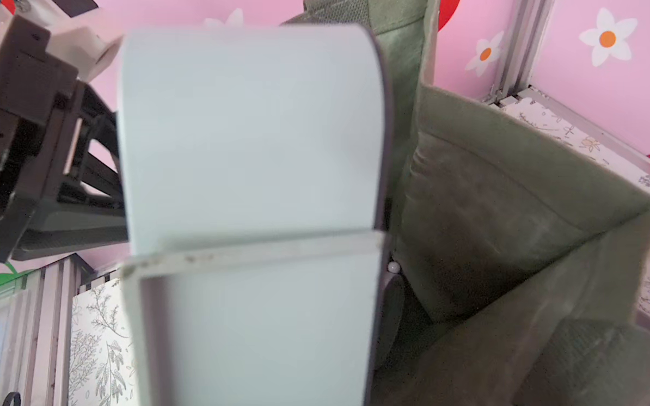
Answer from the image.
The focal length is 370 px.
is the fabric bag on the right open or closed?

The bag is open at the top.

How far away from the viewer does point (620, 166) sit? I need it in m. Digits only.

0.502

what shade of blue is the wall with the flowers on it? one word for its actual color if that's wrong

Pink

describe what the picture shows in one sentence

A pale, blurry object with a rounded top fills the near view beside an open grey-green fabric bag, with black gripper parts at the left and a pink wall with white flowers behind.

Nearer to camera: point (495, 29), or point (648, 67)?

point (648, 67)

